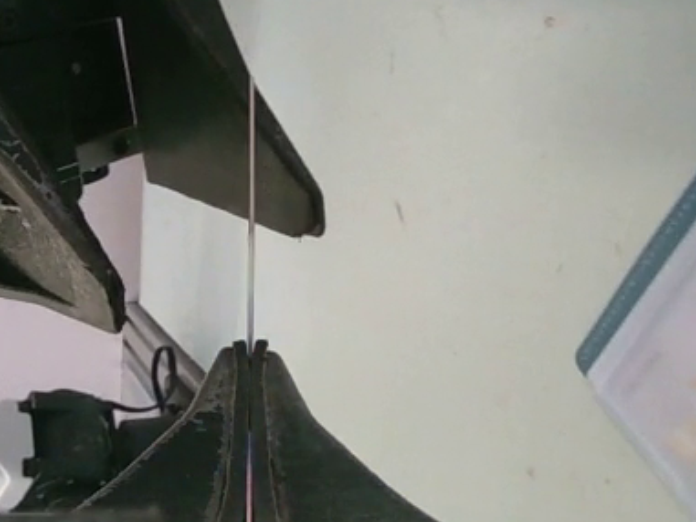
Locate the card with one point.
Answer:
[251,219]

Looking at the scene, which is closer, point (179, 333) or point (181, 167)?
point (181, 167)

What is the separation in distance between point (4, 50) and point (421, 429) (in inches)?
9.42

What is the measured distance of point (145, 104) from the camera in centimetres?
23.1

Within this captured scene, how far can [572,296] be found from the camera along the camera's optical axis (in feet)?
0.912

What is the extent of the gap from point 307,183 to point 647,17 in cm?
12.6

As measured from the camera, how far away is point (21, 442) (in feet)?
1.690

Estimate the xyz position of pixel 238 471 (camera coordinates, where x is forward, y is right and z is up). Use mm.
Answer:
(86, -12, -23)

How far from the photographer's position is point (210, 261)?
0.613m

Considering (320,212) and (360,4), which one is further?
(360,4)

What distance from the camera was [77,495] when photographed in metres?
0.533

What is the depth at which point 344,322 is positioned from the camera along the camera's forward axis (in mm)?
422

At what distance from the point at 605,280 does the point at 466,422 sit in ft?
0.313

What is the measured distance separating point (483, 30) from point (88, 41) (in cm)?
16.2

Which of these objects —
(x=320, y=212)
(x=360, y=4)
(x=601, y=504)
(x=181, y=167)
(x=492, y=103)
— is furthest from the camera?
(x=360, y=4)

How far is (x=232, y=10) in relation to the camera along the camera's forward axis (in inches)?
22.46

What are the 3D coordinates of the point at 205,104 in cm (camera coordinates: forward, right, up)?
(20.8, -3.9, 4.2)

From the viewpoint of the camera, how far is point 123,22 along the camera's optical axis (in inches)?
8.86
